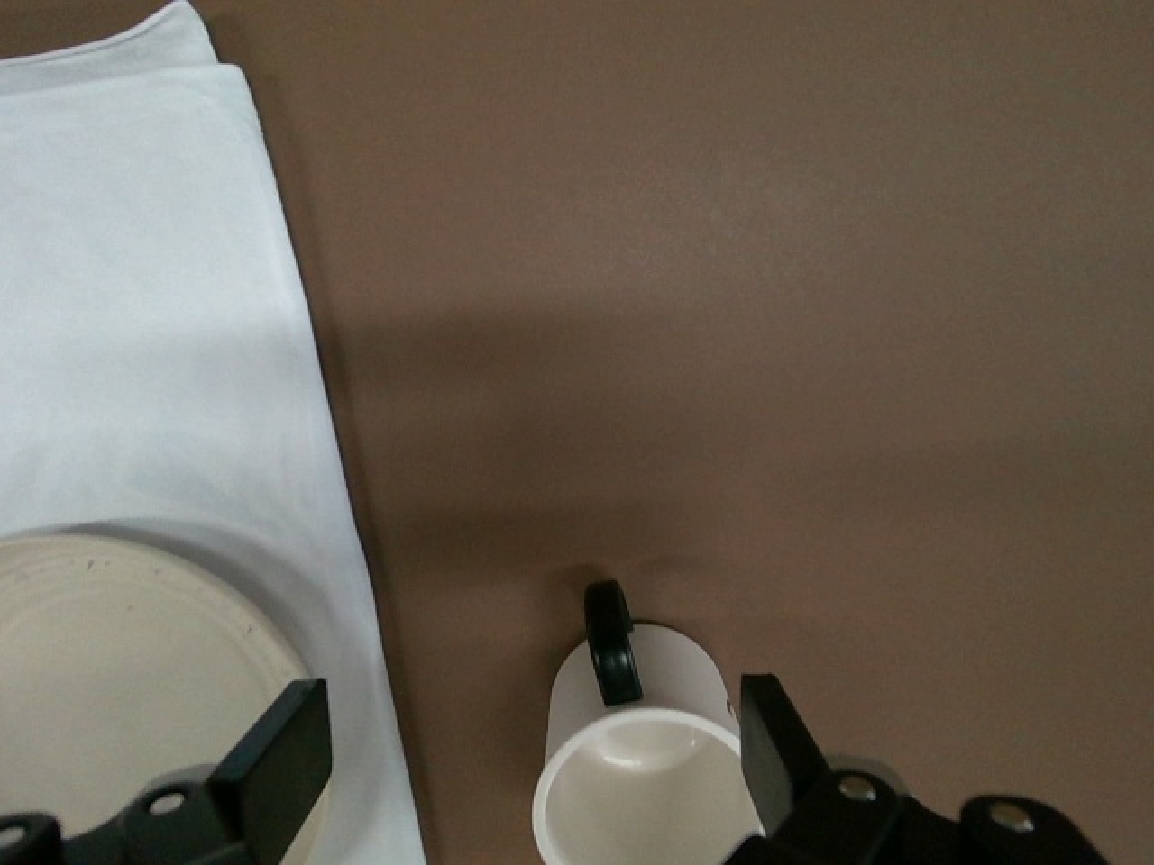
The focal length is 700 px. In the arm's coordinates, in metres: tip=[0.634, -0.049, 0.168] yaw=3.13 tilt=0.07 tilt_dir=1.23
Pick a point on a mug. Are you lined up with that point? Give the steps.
Mug: at (641, 766)
Where the gripper would land: (563, 494)
Offset right in the picture ≈ 0.038 m
Offset up in the picture ≈ -0.144 m
Picture right, in the arm's axes = (cos(yaw), sin(yaw)) = (cos(3.13), sin(3.13)) = (-1.000, 0.012)
Picture up, in the arm's axes = (-sin(yaw), cos(yaw)) = (-0.012, -1.000)
Move = offset right × picture right + offset up × picture up = 0.038 × (-1.000, 0.012) + (-0.144) × (-0.012, -1.000) = (-0.036, 0.144) m
New position = tip + move = (0.634, -0.049) + (-0.036, 0.144) = (0.598, 0.095) m
Distance to move = √((-0.036)² + 0.144²) = 0.148 m
Lined up (within 0.02 m)? 0.148 ≥ 0.02, so no
